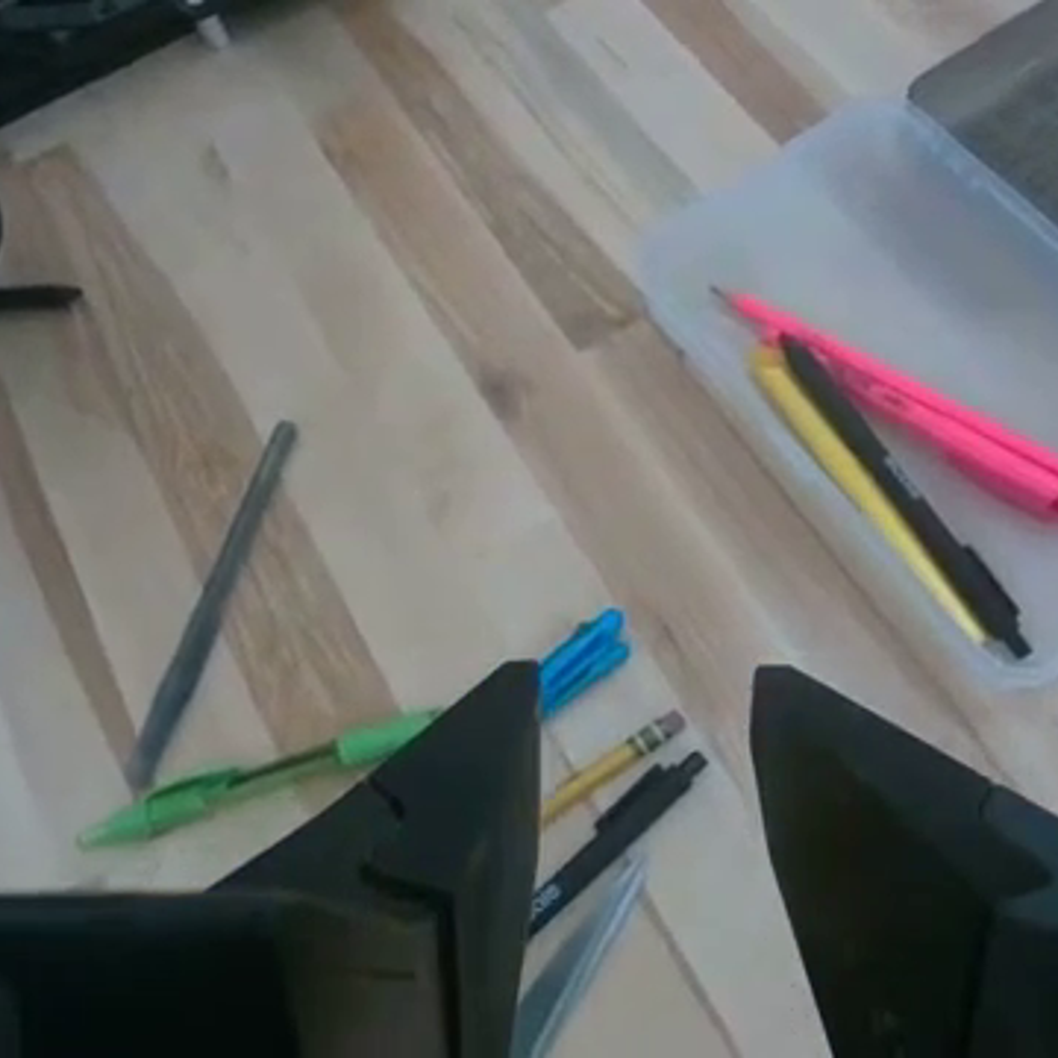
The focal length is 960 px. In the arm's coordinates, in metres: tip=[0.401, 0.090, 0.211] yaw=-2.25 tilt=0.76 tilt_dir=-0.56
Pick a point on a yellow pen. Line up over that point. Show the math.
Yellow pen: at (865, 492)
Going straight down, the gripper lands at: (662, 851)
Error right in the image ≈ 0.078 m
Error up in the image ≈ 0.123 m
Image right, in the arm's axes = (cos(yaw), sin(yaw)) = (cos(-2.25), sin(-2.25)) = (-0.628, -0.778)
Image up, in the arm's axes = (-sin(yaw), cos(yaw)) = (0.778, -0.628)
Move = error right × image right + error up × image up = 0.078 × (-0.628, -0.778) + 0.123 × (0.778, -0.628) = (0.047, -0.138) m
Target = tip + move = (0.401, 0.090) + (0.047, -0.138) = (0.448, -0.048) m
Distance to move = √(0.047² + (-0.138)²) = 0.146 m
Lined up before moving (within 0.02 m)? 0.146 ≥ 0.02, so no
